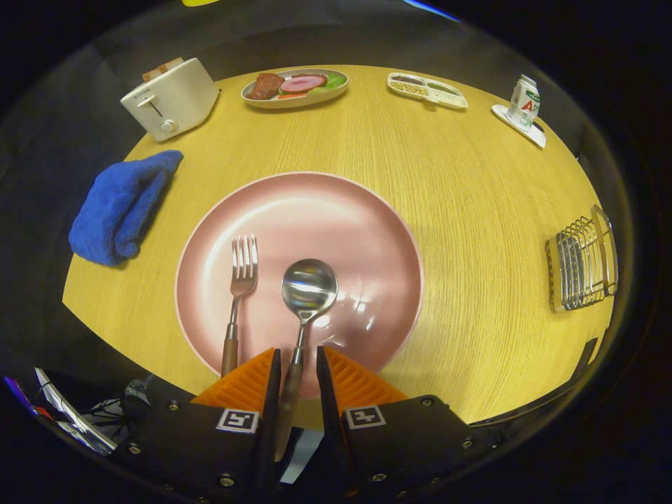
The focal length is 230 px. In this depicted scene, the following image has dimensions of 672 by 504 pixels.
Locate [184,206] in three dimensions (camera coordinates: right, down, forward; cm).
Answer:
(-17.9, -6.6, 22.8)

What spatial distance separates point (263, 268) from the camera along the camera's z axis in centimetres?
18.7

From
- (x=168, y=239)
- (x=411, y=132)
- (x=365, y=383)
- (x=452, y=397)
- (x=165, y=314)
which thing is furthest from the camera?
(x=411, y=132)

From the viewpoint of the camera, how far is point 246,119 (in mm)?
296

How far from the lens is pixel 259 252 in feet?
0.634

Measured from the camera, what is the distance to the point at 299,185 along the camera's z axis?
0.202 meters

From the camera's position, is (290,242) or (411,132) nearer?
(290,242)

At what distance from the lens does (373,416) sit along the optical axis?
61mm

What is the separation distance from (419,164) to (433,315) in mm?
184

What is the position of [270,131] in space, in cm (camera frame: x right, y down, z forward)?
(-8.4, -19.6, 27.3)

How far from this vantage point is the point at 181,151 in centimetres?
27.9

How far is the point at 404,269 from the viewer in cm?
17.0

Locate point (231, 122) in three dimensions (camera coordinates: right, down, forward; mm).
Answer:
(-161, -252, 296)

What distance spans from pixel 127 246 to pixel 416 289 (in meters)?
0.307

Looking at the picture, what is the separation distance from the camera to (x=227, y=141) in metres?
0.274

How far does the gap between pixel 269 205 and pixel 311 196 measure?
0.135 ft

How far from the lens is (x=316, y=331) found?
6.51 inches

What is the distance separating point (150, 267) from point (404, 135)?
1.208ft

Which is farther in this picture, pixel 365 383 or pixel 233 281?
pixel 233 281

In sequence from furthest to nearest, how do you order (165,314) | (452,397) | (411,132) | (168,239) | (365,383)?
(411,132) → (168,239) → (165,314) → (452,397) → (365,383)

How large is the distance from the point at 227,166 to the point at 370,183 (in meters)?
0.179

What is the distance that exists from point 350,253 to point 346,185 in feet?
0.216

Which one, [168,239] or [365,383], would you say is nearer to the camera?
[365,383]
